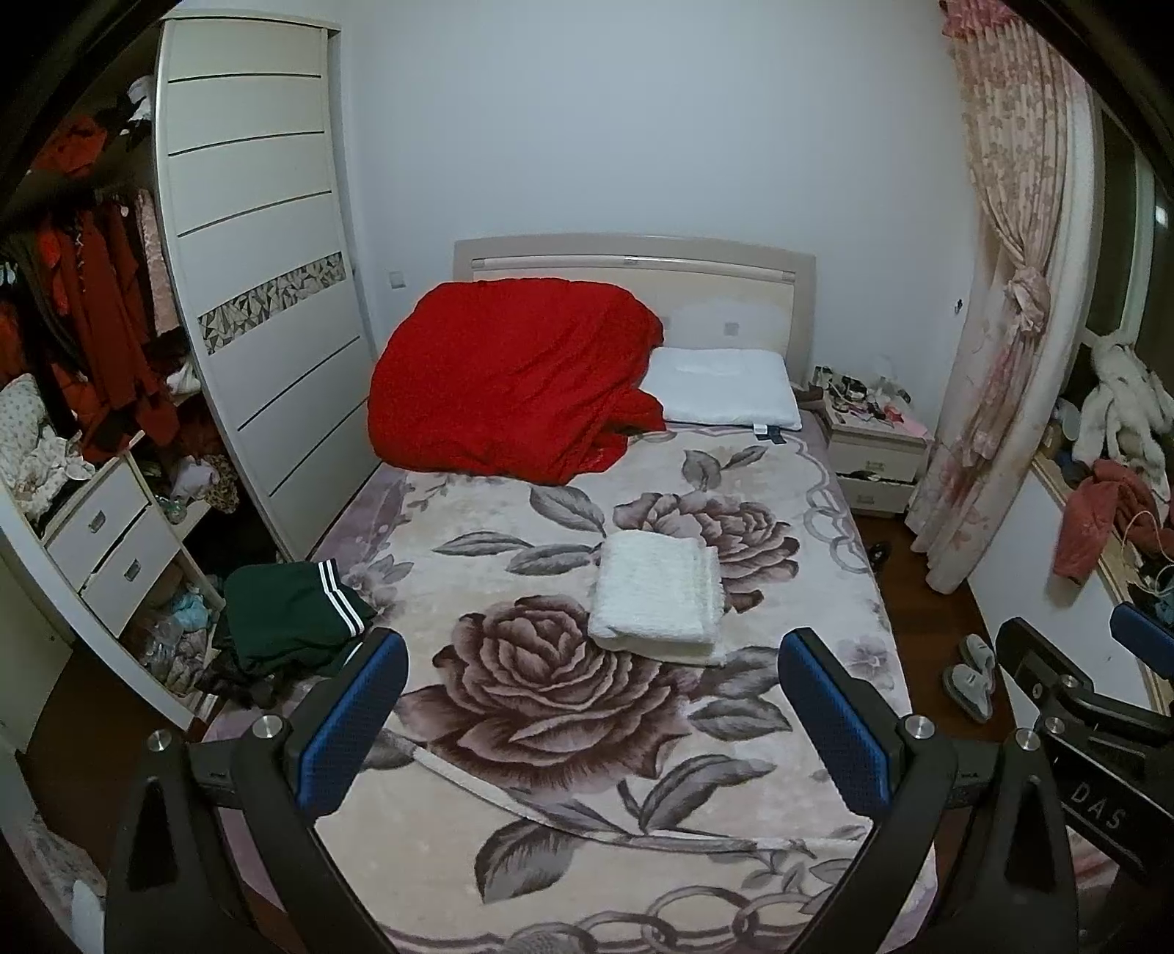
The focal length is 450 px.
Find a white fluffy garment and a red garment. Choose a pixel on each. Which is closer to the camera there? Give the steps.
White fluffy garment: at (658, 591), depth ≈ 81.3 cm
Red garment: at (511, 376), depth ≈ 123.3 cm
Comparison: 81.3 < 123.3
Answer: white fluffy garment
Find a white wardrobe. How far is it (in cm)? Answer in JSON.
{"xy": [287, 253], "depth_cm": 120.1}
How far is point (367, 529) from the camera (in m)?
1.085
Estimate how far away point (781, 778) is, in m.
0.573
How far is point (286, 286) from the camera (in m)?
1.253
